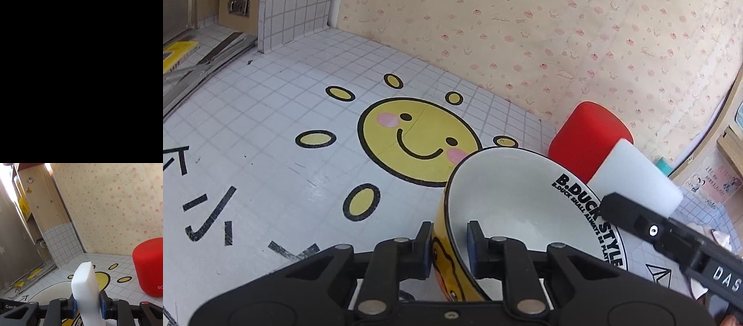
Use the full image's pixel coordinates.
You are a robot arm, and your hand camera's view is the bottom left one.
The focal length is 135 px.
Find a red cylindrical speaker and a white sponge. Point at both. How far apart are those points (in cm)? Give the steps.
Red cylindrical speaker: at (157, 268), depth ≈ 17.2 cm
White sponge: at (87, 293), depth ≈ 10.7 cm
Gap across the image ≈ 9.7 cm
Depth gap = 17.2 − 10.7 = 6.5 cm
Distance = √(gap across the image² + depth gap²) = √(9.7² + 6.5²) = 11.7 cm
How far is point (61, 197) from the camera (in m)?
0.51
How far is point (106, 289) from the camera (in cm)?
28.4
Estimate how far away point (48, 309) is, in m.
0.08
